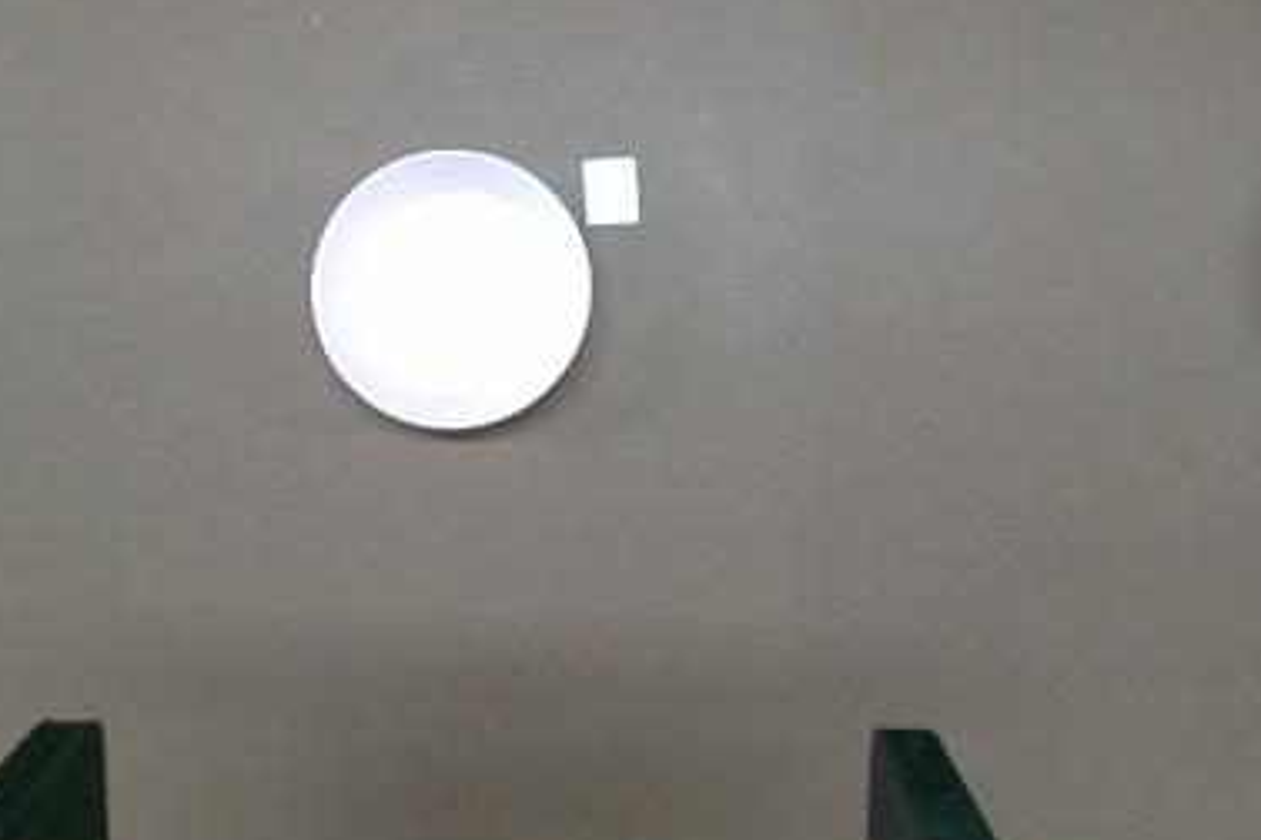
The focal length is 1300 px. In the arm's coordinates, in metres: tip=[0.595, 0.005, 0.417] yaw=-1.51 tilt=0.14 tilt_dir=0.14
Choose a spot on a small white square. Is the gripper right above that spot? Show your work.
Small white square: pixel (613, 192)
Spot straight below the gripper: (567, 449)
Error right in the picture ≈ 0.023 m
Error up in the picture ≈ 0.116 m
Picture right, in the arm's axes = (cos(yaw), sin(yaw)) = (cos(-1.51), sin(-1.51)) = (0.061, -0.998)
Picture up, in the arm's axes = (-sin(yaw), cos(yaw)) = (0.998, 0.061)
Move = error right × picture right + error up × picture up = 0.023 × (0.061, -0.998) + 0.116 × (0.998, 0.061) = (0.117, -0.016) m
New position = tip + move = (0.595, 0.005) + (0.117, -0.016) = (0.712, -0.011) m
Length of the move = √(0.117² + (-0.016)²) = 0.118 m
Lined up (within 0.02 m)? 0.118 ≥ 0.02, so no
